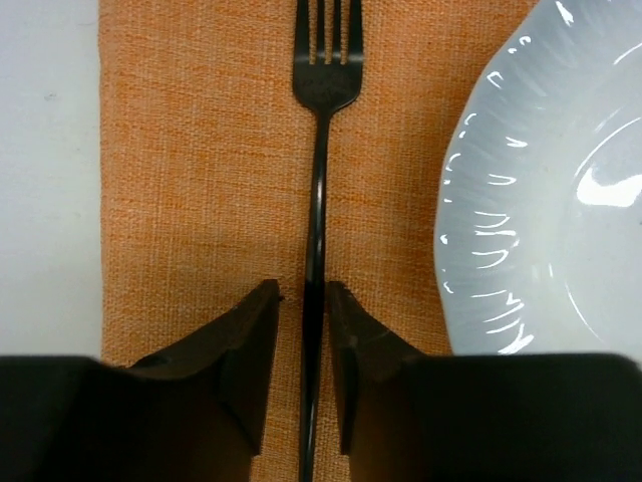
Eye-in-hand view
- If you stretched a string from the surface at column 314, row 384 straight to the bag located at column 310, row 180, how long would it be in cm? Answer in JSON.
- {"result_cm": null}
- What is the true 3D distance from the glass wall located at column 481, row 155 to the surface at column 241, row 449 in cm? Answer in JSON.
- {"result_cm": null}
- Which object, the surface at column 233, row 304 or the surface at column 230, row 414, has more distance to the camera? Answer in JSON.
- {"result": "surface at column 233, row 304"}
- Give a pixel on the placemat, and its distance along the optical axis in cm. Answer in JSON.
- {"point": [201, 151], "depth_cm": 14.8}
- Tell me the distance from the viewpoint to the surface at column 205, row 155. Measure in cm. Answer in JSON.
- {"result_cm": 14.8}
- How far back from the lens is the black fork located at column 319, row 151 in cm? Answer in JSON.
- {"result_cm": 14.6}
